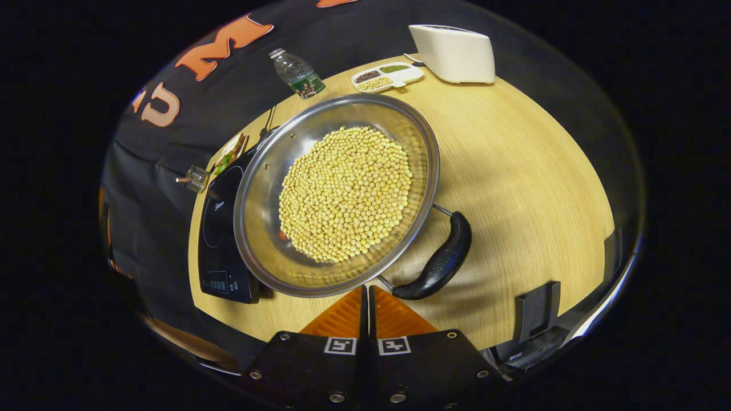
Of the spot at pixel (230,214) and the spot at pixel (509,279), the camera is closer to the spot at pixel (509,279).
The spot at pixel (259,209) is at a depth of 22cm.
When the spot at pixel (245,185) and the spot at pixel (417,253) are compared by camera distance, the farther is the spot at pixel (245,185).
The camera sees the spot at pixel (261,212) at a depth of 22cm.
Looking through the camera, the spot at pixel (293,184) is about 24cm away.
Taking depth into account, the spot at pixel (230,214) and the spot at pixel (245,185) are 9cm apart.
